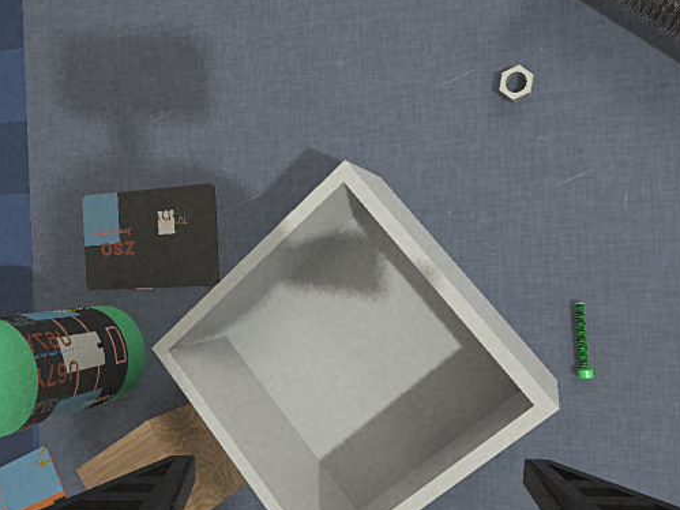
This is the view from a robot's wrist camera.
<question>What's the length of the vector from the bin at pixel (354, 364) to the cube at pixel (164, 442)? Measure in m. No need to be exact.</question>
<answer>0.10 m or so.</answer>
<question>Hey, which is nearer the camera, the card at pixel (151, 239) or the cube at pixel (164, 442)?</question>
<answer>the cube</answer>
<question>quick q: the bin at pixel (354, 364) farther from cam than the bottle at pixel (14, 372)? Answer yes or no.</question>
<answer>yes</answer>
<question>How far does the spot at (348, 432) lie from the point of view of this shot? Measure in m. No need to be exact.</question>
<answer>Depth: 0.30 m.</answer>
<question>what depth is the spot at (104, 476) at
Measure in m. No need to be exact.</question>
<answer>Roughly 0.28 m from the viewpoint.</answer>
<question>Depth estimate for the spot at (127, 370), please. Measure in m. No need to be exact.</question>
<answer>Roughly 0.32 m from the viewpoint.</answer>
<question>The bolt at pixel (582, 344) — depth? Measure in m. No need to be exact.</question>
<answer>Roughly 0.26 m from the viewpoint.</answer>
